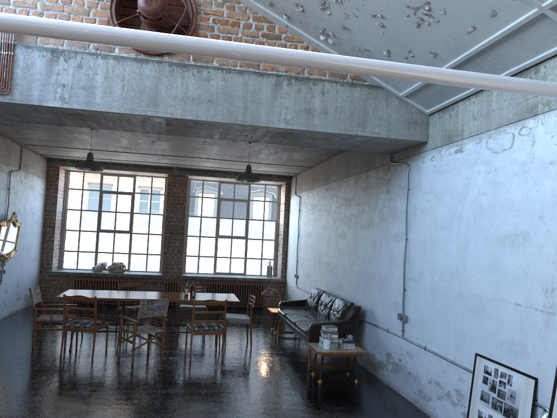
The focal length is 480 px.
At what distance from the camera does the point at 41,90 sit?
5423 millimetres

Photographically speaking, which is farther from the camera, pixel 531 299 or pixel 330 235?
pixel 330 235

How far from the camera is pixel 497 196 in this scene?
4.84 metres

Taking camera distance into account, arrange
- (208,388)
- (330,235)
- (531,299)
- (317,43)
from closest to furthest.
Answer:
(531,299), (317,43), (208,388), (330,235)

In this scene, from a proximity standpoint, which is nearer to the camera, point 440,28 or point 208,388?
point 440,28

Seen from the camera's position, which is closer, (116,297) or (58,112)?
(58,112)

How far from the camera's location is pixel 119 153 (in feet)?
38.4

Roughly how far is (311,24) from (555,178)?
319 cm

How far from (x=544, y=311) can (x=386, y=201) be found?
357 centimetres

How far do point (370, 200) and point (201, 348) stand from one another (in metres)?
4.02

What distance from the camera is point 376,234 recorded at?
7.82m

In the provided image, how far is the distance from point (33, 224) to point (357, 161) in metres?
8.47

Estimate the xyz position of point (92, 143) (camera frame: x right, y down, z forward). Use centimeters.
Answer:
(-402, -142, 1045)

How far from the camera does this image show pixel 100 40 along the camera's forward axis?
2.51m

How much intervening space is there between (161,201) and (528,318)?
38.6 ft

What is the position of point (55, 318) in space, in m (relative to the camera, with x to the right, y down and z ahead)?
(-3.94, 1.93, 8.52)

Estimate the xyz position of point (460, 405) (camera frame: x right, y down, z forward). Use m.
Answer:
(1.98, 2.13, 5.25)

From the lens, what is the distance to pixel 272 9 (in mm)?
5852

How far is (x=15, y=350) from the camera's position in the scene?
7959 millimetres

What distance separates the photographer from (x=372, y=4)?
189 inches

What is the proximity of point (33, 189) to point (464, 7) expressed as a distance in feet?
36.5

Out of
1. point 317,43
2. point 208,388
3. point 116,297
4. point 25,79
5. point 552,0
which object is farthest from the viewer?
point 116,297

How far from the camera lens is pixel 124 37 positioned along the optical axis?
2.51 meters
